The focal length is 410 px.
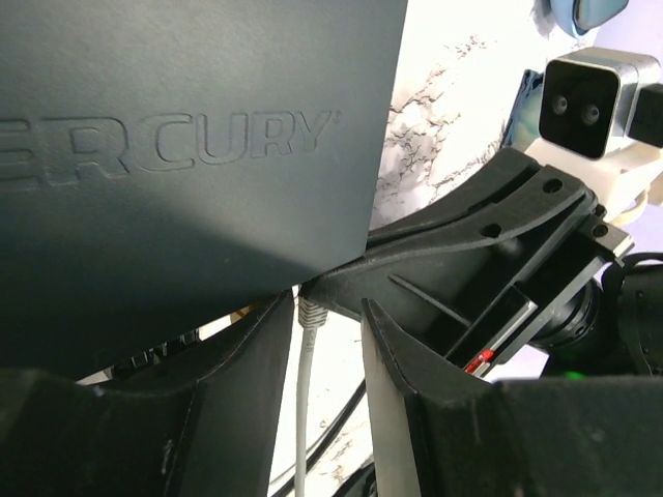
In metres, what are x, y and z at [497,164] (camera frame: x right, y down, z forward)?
(0.078, -0.043, 0.193)

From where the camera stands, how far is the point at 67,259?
0.077m

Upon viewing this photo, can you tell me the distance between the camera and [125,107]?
75 millimetres

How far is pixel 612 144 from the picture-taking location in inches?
7.14

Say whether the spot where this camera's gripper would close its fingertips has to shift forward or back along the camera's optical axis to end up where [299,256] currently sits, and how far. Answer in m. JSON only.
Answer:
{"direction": "back", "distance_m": 0.018}

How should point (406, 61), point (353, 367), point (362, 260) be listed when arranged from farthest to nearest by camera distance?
point (353, 367) → point (406, 61) → point (362, 260)

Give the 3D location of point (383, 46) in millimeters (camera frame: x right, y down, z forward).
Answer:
(15, -62, 120)

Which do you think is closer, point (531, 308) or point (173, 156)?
point (173, 156)

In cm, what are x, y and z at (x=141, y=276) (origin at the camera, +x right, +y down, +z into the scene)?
(-4.3, 0.5, 9.0)

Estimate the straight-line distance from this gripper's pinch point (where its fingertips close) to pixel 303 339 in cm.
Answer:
3.0

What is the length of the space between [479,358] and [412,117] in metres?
0.135

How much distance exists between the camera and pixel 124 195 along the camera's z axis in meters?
0.081

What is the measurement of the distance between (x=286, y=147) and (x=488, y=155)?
30.7 centimetres

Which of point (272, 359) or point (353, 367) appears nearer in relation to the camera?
point (272, 359)

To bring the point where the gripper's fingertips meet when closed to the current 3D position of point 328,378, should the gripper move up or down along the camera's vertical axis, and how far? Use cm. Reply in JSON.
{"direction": "down", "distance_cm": 6.6}

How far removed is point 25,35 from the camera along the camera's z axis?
0.060 m

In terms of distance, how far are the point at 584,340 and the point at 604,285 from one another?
3.3 cm

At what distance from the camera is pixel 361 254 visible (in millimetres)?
158

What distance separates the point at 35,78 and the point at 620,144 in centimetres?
21.4

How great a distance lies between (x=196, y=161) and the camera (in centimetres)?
9.0

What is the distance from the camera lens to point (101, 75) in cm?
7.0

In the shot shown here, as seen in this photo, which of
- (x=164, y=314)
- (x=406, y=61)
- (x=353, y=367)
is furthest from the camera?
(x=353, y=367)

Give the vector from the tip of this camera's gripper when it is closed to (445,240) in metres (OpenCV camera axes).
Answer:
(0.052, -0.024, 0.018)

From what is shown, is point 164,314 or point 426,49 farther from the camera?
point 426,49

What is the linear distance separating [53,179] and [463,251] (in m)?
0.150

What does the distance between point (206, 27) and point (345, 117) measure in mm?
50

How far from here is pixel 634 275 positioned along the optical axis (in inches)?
8.40
